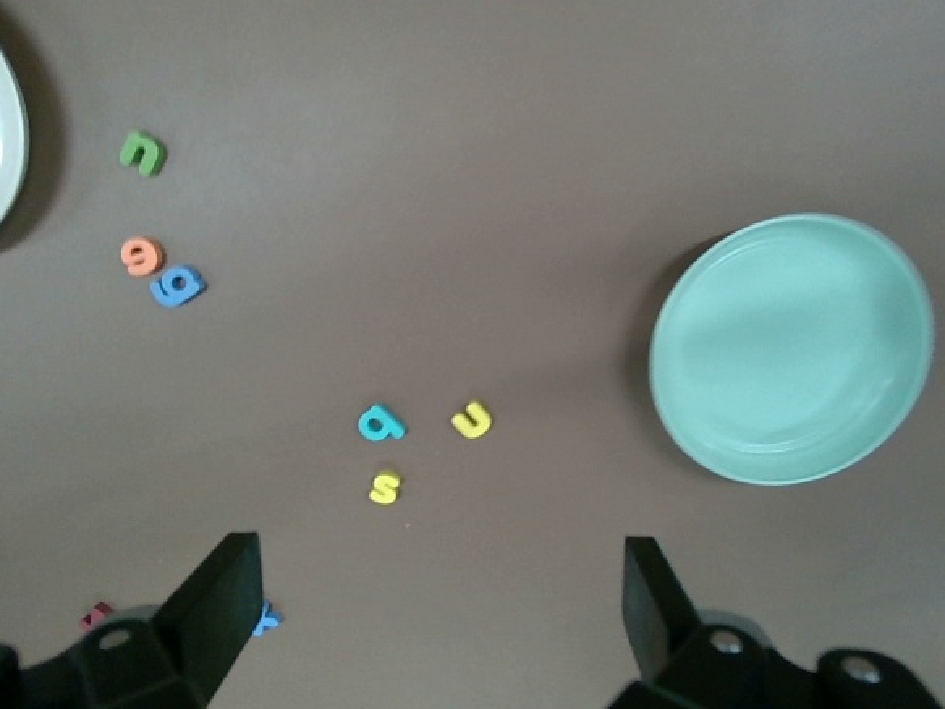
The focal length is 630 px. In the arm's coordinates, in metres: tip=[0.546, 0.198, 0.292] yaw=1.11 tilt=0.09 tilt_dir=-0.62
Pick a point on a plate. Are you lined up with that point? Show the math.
Plate: pixel (793, 343)
Where the gripper would land: (476, 321)
Offset right in the picture ≈ 0.234 m
Offset up in the picture ≈ -0.018 m
Picture right, in the arm's axes = (cos(yaw), sin(yaw)) = (cos(1.11), sin(1.11)) = (0.445, 0.896)
Picture up, in the arm's axes = (-sin(yaw), cos(yaw)) = (-0.896, 0.445)
Move = offset right × picture right + offset up × picture up = 0.234 × (0.445, 0.896) + (-0.018) × (-0.896, 0.445) = (0.120, 0.202) m
New position = tip + move = (0.546, 0.198) + (0.120, 0.202) = (0.666, 0.400) m
Distance to move = √(0.120² + 0.202²) = 0.235 m
Lined up (within 0.02 m)? 0.235 ≥ 0.02, so no
